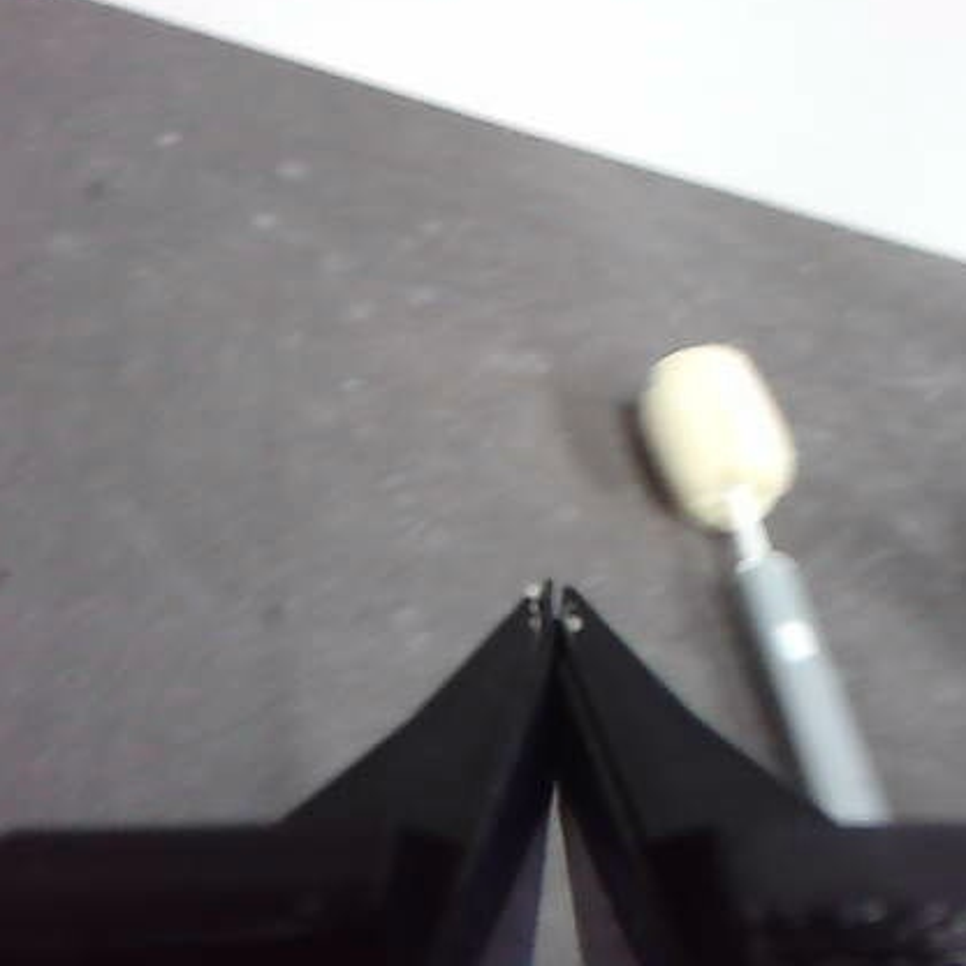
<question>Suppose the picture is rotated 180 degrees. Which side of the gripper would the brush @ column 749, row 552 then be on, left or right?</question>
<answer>left</answer>
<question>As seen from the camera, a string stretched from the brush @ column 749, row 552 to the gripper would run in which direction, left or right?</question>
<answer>left</answer>
